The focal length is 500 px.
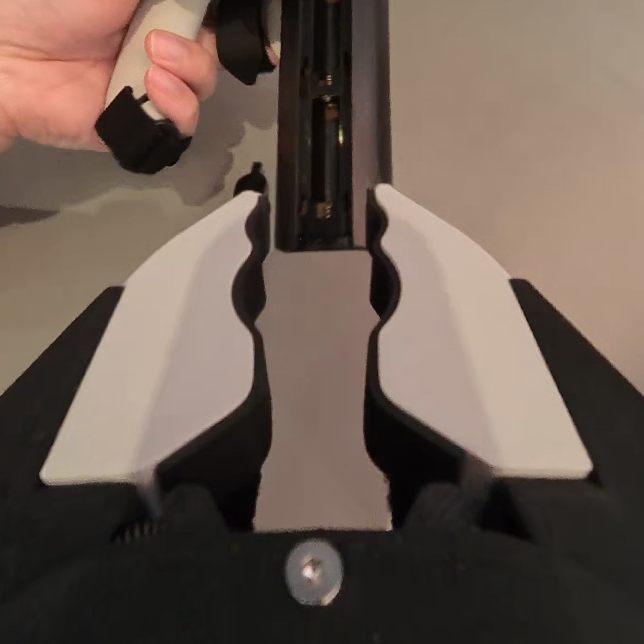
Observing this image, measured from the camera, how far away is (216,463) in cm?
7.5

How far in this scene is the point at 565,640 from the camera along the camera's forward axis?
52 millimetres

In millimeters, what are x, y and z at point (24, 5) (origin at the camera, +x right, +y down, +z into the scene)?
(-103, -110, 153)

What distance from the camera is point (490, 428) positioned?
0.07 metres

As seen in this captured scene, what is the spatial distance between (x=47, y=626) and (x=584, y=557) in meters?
0.06

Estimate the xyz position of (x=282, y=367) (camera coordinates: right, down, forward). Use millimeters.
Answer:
(-21, 20, 277)

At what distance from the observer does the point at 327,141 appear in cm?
16.7

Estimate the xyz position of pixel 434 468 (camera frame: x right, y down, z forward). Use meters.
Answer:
(0.015, 0.019, 0.073)

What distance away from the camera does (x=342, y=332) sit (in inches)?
10.95

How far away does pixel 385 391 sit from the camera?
0.253 ft

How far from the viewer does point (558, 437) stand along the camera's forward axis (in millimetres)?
72

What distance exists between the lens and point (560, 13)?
0.30 metres

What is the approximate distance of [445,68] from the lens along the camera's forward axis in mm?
300
